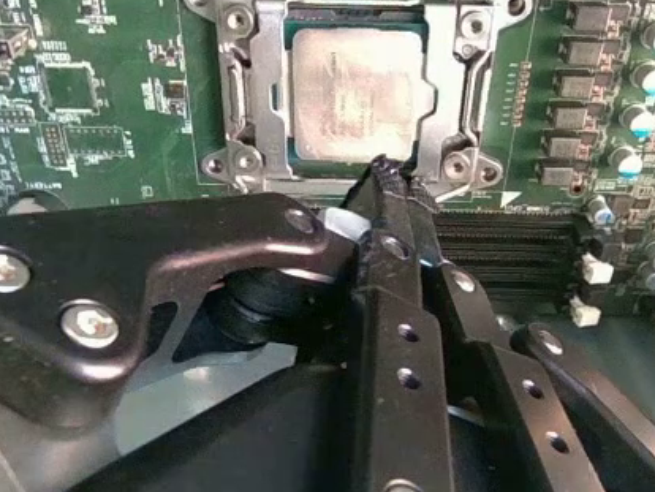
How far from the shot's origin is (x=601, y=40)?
183mm

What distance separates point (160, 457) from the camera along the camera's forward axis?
0.06m

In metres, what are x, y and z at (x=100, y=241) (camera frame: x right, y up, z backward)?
(-0.029, 0.001, -0.082)

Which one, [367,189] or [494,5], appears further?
[494,5]

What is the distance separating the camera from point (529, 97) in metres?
0.20

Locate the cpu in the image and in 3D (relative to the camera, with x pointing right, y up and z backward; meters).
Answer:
[363,98], at (0.011, 0.045, -0.193)

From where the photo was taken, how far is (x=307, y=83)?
19.1 centimetres

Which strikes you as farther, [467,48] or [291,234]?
[467,48]

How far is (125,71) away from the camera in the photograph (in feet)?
0.66

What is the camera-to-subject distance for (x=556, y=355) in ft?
0.36

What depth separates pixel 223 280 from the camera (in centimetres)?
10.5

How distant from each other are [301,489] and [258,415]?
0.01 meters

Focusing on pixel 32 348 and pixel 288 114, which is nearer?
pixel 32 348

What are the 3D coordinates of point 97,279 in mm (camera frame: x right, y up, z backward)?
(-28, -4, -76)

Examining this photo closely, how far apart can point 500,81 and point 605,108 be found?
3.6 cm

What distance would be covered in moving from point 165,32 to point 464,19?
0.09 m

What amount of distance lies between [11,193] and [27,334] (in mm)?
184

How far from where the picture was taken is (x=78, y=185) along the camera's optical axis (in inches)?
8.82
